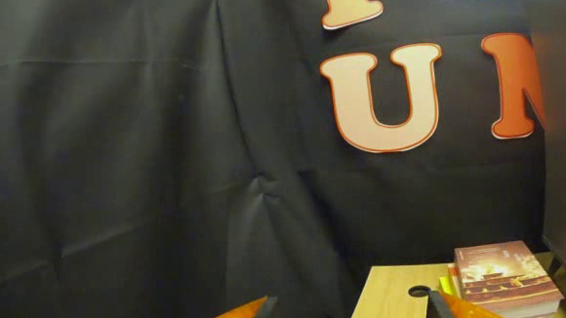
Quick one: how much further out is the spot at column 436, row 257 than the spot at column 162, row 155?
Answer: 11.3cm.
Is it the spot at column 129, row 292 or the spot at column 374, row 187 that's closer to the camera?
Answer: The spot at column 129, row 292.
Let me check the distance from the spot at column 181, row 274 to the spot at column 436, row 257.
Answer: 71.8cm.
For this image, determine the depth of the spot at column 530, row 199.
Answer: 65.7cm.
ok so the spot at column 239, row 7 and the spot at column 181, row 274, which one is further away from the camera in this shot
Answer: The spot at column 239, row 7.
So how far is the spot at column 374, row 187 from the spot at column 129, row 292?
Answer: 71.1cm.
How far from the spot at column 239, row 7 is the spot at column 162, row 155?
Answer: 60.9cm.
